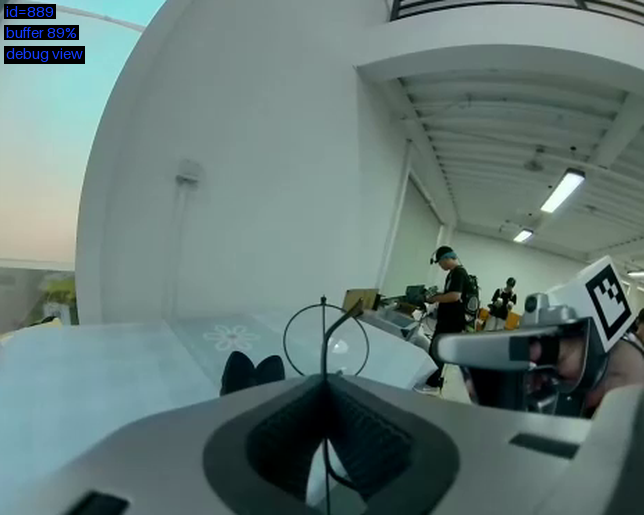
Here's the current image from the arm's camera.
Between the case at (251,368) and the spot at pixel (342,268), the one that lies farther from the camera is the spot at pixel (342,268).
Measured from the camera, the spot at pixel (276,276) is 1.14 metres away.
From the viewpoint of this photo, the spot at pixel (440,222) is 4.46 metres away.
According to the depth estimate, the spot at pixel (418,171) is 2.64 metres from the camera.
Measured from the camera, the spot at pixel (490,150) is 1.87 metres away.
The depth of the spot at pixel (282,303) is 1.21 metres.
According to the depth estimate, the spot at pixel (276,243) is 1.10 metres from the camera.
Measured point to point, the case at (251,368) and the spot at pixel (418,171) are 3.04 metres apart.
